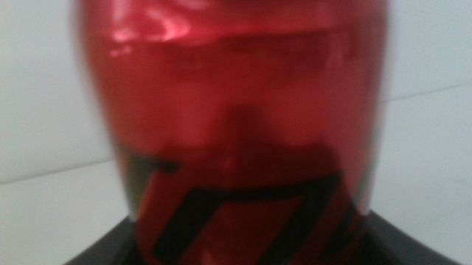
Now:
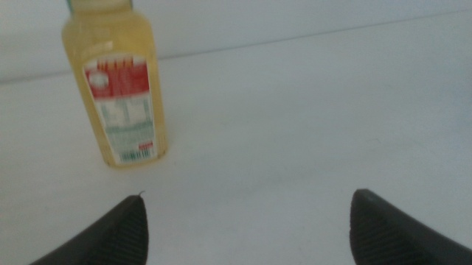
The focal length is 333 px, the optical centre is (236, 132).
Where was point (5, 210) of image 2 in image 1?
out of view
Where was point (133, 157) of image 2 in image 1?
out of view
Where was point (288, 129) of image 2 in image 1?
out of view
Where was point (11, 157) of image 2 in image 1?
out of view
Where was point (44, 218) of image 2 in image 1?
out of view
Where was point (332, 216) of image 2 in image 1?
out of view
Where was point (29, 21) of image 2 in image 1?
out of view
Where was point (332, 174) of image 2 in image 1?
out of view
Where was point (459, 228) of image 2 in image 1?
out of view
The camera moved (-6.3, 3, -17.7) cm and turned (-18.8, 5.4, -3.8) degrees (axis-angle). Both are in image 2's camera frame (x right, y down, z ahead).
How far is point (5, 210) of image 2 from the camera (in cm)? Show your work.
Match in image 1: out of view, so can't triangulate
Depth by eye ~ 27.6 cm
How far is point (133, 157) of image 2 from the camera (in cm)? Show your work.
Match in image 1: out of view, so can't triangulate
Depth by eye ~ 30.1 cm
